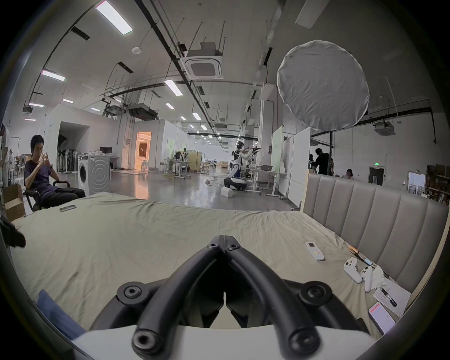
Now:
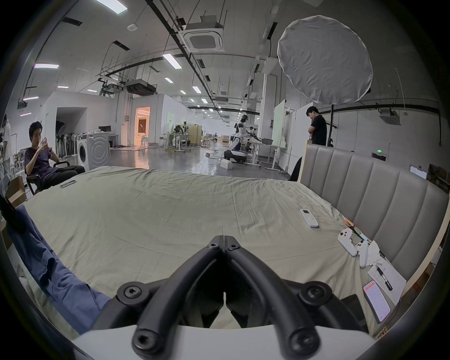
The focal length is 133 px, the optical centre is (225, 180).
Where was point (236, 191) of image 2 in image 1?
[241, 228]
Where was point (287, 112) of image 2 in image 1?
[285, 138]
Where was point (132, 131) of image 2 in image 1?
[133, 154]
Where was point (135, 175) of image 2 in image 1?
[137, 207]
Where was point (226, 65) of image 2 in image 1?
[224, 92]
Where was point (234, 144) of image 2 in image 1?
[233, 171]
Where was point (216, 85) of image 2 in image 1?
[215, 112]
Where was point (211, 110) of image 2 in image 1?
[210, 136]
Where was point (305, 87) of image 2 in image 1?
[304, 116]
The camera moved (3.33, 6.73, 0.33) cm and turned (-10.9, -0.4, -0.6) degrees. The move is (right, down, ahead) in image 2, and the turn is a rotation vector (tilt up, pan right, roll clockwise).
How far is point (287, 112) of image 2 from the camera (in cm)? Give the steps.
In image 1: (285, 138)
Lens distortion: too large to triangulate
Depth by eye ≈ 366.0 cm
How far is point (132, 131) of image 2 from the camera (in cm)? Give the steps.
In image 1: (133, 154)
Lens distortion: too large to triangulate
Depth by eye ≈ 602.2 cm
